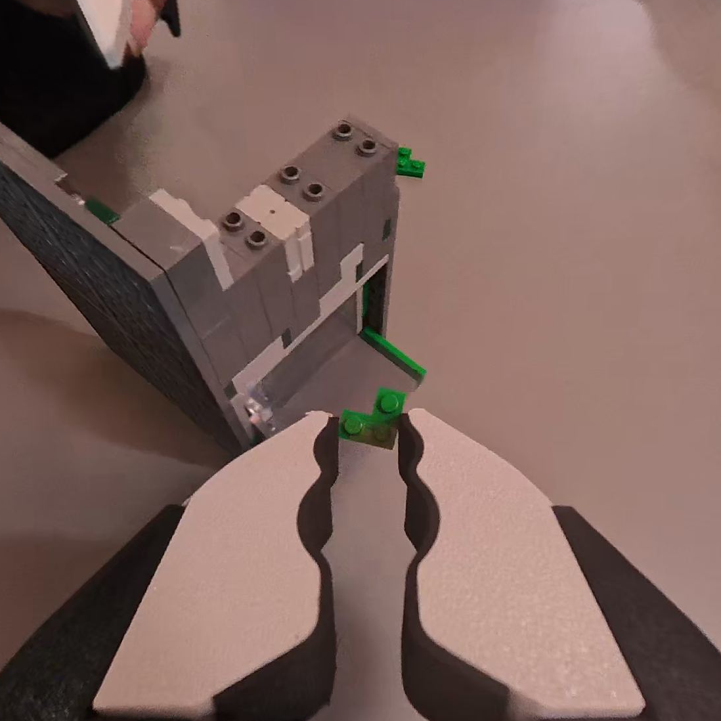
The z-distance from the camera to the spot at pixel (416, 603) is 7.1 cm.
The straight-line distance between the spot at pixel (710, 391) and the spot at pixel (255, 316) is 21.1 cm.
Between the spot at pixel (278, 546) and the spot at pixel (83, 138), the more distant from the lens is the spot at pixel (83, 138).
